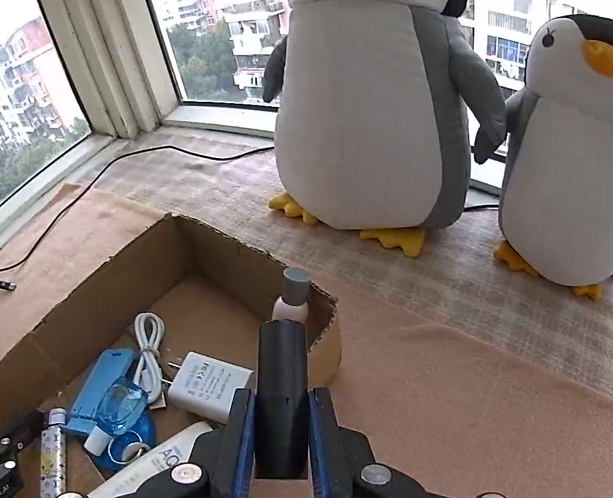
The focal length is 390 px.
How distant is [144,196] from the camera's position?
0.442 meters

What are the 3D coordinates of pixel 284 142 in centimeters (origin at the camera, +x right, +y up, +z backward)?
(-1.9, 9.4, -32.9)

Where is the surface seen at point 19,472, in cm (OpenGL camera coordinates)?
(-17.9, -13.3, -15.9)

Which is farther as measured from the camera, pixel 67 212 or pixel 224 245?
pixel 67 212

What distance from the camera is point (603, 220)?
21.7cm

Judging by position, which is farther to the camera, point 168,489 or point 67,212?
point 67,212

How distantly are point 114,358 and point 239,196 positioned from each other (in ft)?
0.715

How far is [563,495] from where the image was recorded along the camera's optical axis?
16.1 centimetres

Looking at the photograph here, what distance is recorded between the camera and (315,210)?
0.343 m

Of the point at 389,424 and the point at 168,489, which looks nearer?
the point at 168,489

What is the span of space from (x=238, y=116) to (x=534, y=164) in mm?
399

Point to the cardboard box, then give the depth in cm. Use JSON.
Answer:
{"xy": [79, 329], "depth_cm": 25.4}

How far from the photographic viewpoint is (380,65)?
24.4 cm

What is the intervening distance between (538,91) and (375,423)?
0.249 metres

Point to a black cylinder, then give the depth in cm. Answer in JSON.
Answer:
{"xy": [282, 367], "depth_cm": 11.6}

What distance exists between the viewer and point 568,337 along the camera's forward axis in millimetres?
242

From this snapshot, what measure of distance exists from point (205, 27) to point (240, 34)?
6.1cm

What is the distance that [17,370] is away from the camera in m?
0.216

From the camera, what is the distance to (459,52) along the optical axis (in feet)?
0.771
